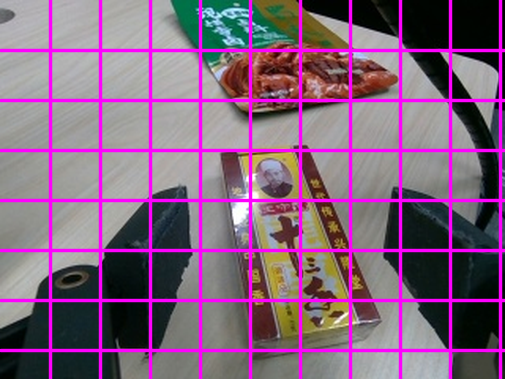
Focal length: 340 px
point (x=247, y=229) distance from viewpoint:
17.9 cm
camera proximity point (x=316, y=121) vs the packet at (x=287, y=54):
point (x=316, y=121)
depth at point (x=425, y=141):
27.7 cm
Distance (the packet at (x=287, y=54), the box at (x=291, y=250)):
22.9 cm
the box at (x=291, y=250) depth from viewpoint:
17.2 cm
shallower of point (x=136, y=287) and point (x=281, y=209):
point (x=136, y=287)
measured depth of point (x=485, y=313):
7.0 cm
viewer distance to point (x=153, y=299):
7.3 cm
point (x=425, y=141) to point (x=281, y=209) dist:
16.1 cm
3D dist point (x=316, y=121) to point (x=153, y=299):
24.0 cm
